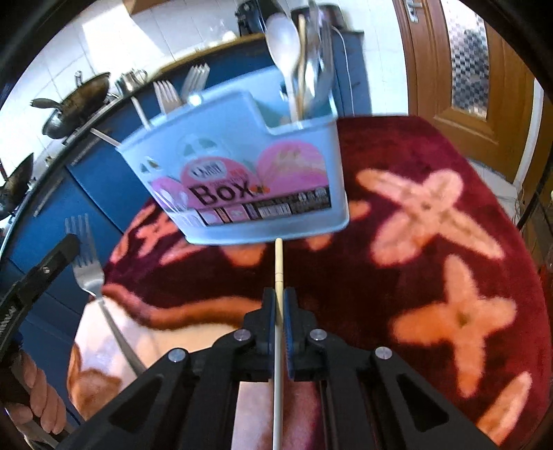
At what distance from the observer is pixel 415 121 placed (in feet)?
0.94

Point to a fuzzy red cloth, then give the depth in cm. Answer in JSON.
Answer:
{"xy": [432, 277], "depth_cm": 12.7}

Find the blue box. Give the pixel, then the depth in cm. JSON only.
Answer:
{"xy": [242, 180], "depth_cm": 15.4}

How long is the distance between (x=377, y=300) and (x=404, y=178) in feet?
0.50

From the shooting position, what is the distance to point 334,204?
17.1cm

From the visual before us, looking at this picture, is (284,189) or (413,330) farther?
(284,189)

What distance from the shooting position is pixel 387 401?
4.4 cm

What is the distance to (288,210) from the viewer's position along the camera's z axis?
17.7 centimetres

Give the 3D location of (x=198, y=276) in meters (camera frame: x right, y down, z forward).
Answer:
(-0.078, 0.035, 0.197)

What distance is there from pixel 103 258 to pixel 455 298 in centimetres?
80.8

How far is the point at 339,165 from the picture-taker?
0.485 ft

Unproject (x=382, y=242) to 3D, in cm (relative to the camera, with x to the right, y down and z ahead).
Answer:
(8.9, 0.2, 16.4)

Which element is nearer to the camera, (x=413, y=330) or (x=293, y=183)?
(x=413, y=330)

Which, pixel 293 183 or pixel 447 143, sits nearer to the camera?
pixel 293 183

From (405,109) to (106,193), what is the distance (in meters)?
1.67

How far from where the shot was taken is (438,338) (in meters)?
0.10

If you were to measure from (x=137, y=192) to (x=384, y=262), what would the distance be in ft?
2.17

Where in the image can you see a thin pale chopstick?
(278, 263)

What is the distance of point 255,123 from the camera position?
4.65 inches

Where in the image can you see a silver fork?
[91,273]

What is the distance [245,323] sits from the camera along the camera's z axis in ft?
0.29
